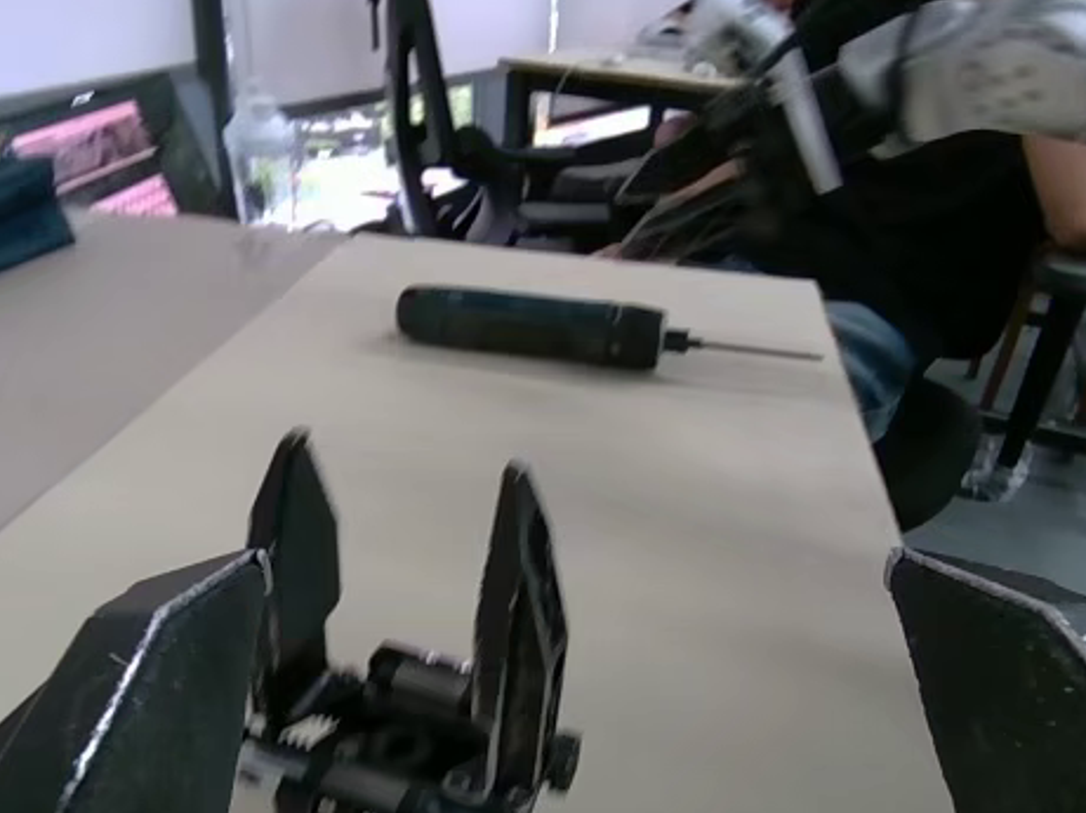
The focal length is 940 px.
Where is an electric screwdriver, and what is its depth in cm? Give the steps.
Pixel: (606, 335)
Edge pixels: (396, 311), (820, 358)
Size in pixels = sqrt((820 - 396)**2 + (358 - 311)**2) = 427 px
Actual size ~ 26.8 cm
Depth = focal length * actual size / size in pixels = 940 * 26.8 / 427 = 59.0 cm
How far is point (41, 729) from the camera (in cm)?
6.5
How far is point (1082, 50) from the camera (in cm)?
35.4
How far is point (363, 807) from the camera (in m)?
0.201
